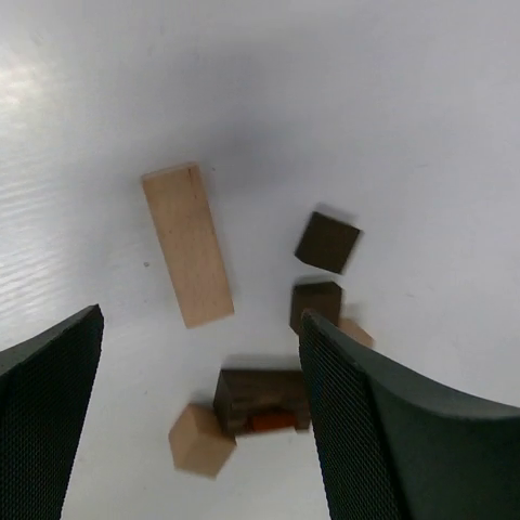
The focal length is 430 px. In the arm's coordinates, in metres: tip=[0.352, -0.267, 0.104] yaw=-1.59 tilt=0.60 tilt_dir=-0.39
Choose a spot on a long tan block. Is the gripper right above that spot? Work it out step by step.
Long tan block: at (187, 245)
Where the gripper would land: (167, 247)
Gap right in the picture ≈ 0.011 m
Gap up in the picture ≈ 0.000 m
Picture right, in the arm's axes = (cos(yaw), sin(yaw)) = (cos(-1.59), sin(-1.59)) = (-0.019, -1.000)
Picture up, in the arm's axes = (-sin(yaw), cos(yaw)) = (1.000, -0.019)
Move = gap right × picture right + gap up × picture up = 0.011 × (-0.019, -1.000) + 0.000 × (1.000, -0.019) = (0.000, -0.011) m
Target = tip + move = (0.352, -0.267) + (0.000, -0.011) = (0.352, -0.278) m
Distance to move = √(0.000² + (-0.011)²) = 0.011 m
Lined up (within 0.02 m)? 0.011 < 0.02, so yes
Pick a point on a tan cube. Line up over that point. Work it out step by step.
Tan cube: at (199, 439)
Where the gripper would land: (167, 247)
Gap right in the picture ≈ 0.016 m
Gap up in the picture ≈ -0.121 m
Picture right, in the arm's axes = (cos(yaw), sin(yaw)) = (cos(-1.59), sin(-1.59)) = (-0.019, -1.000)
Picture up, in the arm's axes = (-sin(yaw), cos(yaw)) = (1.000, -0.019)
Move = gap right × picture right + gap up × picture up = 0.016 × (-0.019, -1.000) + (-0.121) × (1.000, -0.019) = (-0.121, -0.014) m
Target = tip + move = (0.352, -0.267) + (-0.121, -0.014) = (0.231, -0.281) m
Distance to move = √((-0.121)² + (-0.014)²) = 0.122 m
Already lined up (within 0.02 m)? 0.122 ≥ 0.02, so no
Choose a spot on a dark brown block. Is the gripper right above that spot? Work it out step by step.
Dark brown block: at (262, 399)
Where the gripper would land: (167, 247)
Gap right in the picture ≈ 0.055 m
Gap up in the picture ≈ -0.096 m
Picture right, in the arm's axes = (cos(yaw), sin(yaw)) = (cos(-1.59), sin(-1.59)) = (-0.019, -1.000)
Picture up, in the arm's axes = (-sin(yaw), cos(yaw)) = (1.000, -0.019)
Move = gap right × picture right + gap up × picture up = 0.055 × (-0.019, -1.000) + (-0.096) × (1.000, -0.019) = (-0.097, -0.053) m
Target = tip + move = (0.352, -0.267) + (-0.097, -0.053) = (0.255, -0.320) m
Distance to move = √((-0.097)² + (-0.053)²) = 0.111 m
Lined up (within 0.02 m)? 0.111 ≥ 0.02, so no
